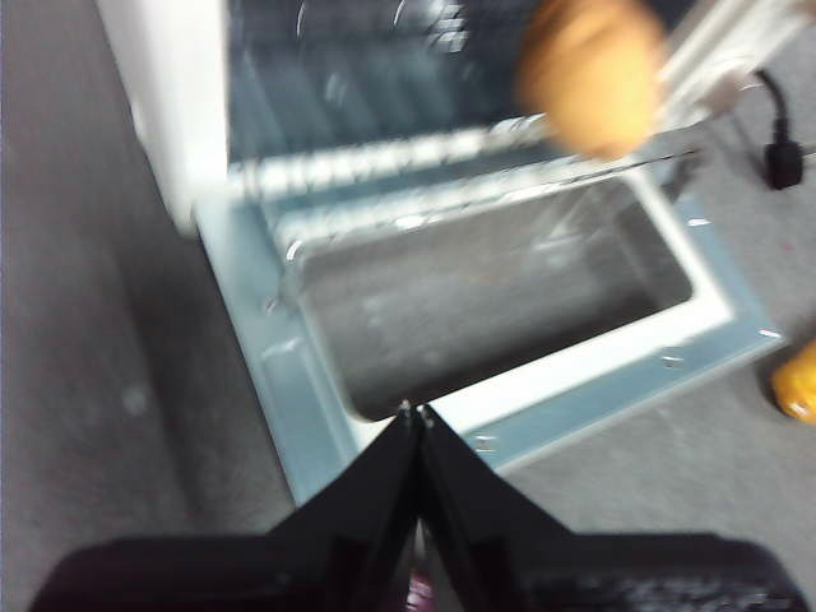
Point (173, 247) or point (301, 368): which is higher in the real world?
point (301, 368)
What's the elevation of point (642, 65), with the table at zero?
12.5 centimeters
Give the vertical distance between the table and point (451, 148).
4.8 centimeters
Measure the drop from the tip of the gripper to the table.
17.0 centimeters
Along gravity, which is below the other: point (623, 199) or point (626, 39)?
point (623, 199)
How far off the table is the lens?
28.9 centimeters
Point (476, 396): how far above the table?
3.8 centimeters
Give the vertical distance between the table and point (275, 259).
3.6 centimeters
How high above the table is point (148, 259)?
0.0 centimeters
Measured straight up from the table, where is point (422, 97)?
3.5 centimeters
